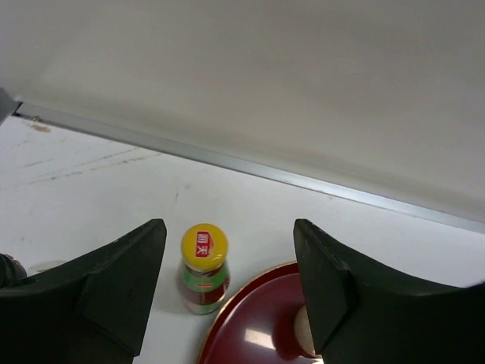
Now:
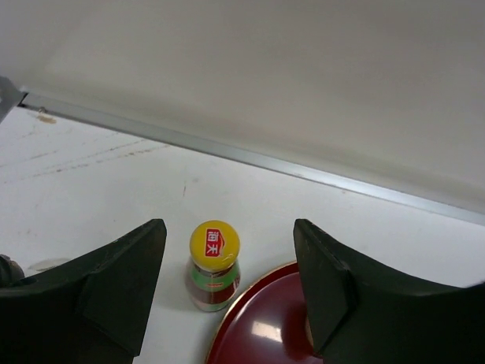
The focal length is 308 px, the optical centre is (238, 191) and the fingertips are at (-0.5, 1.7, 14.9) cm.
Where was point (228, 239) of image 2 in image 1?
[217, 240]
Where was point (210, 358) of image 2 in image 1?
[201, 361]
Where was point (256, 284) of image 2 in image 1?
[246, 286]
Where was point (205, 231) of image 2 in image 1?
[195, 233]
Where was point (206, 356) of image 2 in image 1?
[197, 359]
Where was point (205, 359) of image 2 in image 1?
[196, 363]
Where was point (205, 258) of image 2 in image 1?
[195, 259]
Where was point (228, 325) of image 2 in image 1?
[219, 328]
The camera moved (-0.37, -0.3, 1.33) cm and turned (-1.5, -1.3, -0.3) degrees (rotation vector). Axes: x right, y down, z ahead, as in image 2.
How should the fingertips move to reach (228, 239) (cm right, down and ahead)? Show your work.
Same point in image 1: (217, 240)
Lens distortion: small
Without the rotation = (217, 240) rotated by (1.5, 1.3, 0.3) degrees = (224, 232)
Shift in y = 232 - 239 = -7 px, too small to triangulate
Depth by eye ~ 20.2 cm
Right of the camera = (x - centre x) * depth / focal length = (228 - 238) * 20.2 / 308 = -0.7 cm
Down from the camera = (y - centre y) * depth / focal length = (239 - 191) * 20.2 / 308 = 3.1 cm
Offset = (right, down, depth) - fingertips = (-0.7, 3.1, 20.2) - (-0.5, 1.7, 14.9) = (-0.2, 1.4, 5.3) cm
If I closed now, would that point be between the fingertips? no
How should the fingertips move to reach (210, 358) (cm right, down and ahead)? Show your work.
Same point in image 1: (201, 361)
Lens distortion: small
Without the rotation = (201, 361) rotated by (1.5, 1.3, 0.3) degrees = (208, 350)
Shift in y = 350 - 358 = -8 px, too small to triangulate
Depth by eye ~ 32.1 cm
Right of the camera ~ -2.9 cm
Down from the camera ~ 17.6 cm
Offset = (right, down, depth) - fingertips = (-2.9, 17.6, 32.1) - (-0.5, 1.7, 14.9) = (-2.4, 15.9, 17.2) cm
If I closed now, would that point be between the fingertips? no
